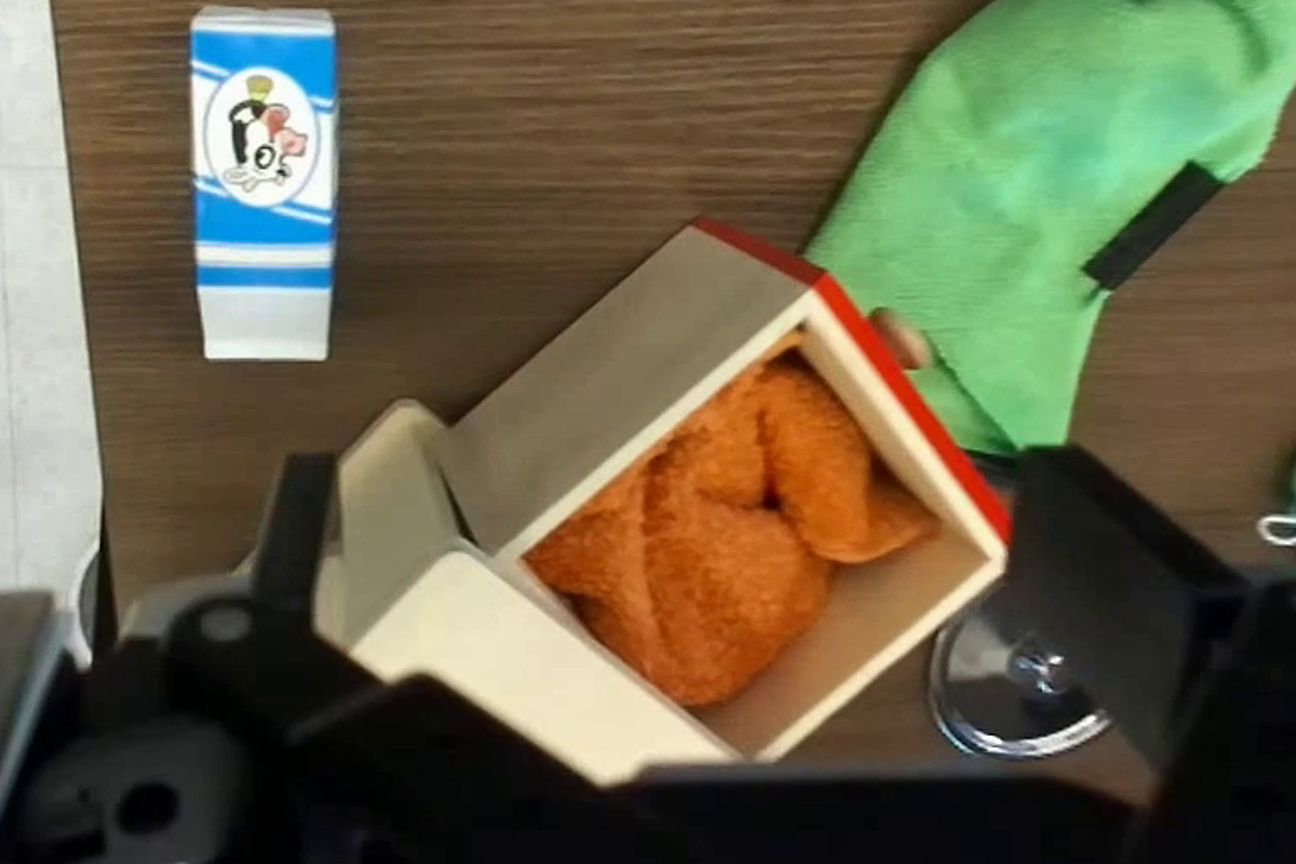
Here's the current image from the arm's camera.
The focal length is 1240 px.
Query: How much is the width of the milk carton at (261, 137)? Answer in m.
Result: I'd say 0.038 metres.
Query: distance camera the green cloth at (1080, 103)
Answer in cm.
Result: It's roughly 37.4 centimetres from the lens.
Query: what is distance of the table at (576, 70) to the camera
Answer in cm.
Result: Maybe 38.0 centimetres.
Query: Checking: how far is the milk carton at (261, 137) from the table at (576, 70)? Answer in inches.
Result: ~4.1 inches
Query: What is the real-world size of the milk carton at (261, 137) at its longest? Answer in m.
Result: I make the milk carton at (261, 137) about 0.099 metres.
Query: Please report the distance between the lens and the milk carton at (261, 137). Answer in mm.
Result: Depth: 332 millimetres.
